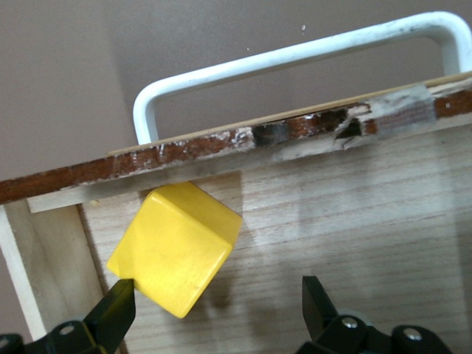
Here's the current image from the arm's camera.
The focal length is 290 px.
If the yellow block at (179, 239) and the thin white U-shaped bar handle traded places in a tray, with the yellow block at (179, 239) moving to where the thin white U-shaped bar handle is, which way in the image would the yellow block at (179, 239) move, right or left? right
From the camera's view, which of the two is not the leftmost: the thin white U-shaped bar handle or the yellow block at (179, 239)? the thin white U-shaped bar handle
